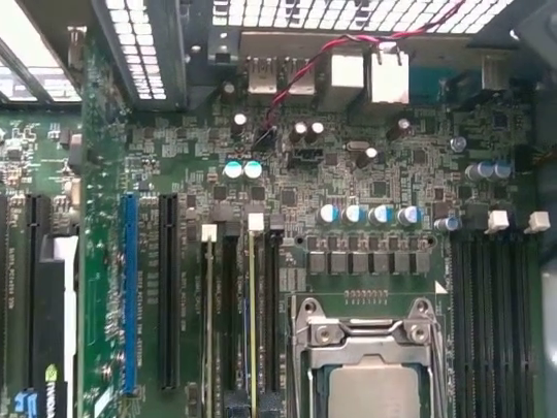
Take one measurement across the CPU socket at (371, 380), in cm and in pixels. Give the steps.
True size ≈ 7.4 cm
Edge pixels: (293, 380), (444, 381)
Size in pixels = √((444 − 293)² + (381 − 380)²) = 151 px
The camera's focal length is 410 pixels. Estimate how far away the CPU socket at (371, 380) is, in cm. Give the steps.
Distance from the camera = focal length × true size / size in pixels = 410 × 7.4 / 151 = 20.1 cm
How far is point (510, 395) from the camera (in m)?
0.20
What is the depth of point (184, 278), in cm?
19.6
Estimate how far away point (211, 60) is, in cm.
17.8
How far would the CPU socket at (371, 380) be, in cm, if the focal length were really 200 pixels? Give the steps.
Distance from the camera = focal length × true size / size in pixels = 200 × 7.4 / 151 = 9.8 cm
